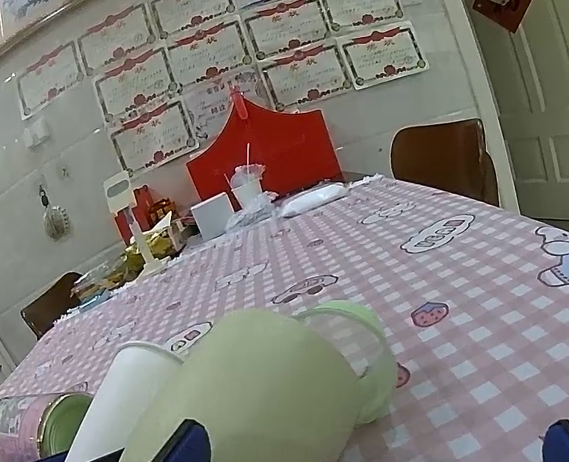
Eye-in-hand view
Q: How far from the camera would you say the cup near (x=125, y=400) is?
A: about 18.9 cm
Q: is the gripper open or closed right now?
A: open, tips spread apart
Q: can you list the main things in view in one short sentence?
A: there's a pale green mug, a white cup, a jar-like container, a checked tablecloth, brown chairs, a red panel and certificates on the wall.
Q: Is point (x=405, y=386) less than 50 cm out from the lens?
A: yes
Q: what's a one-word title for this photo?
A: tabletop
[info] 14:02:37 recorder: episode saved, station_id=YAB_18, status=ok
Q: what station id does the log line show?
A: YAB_18
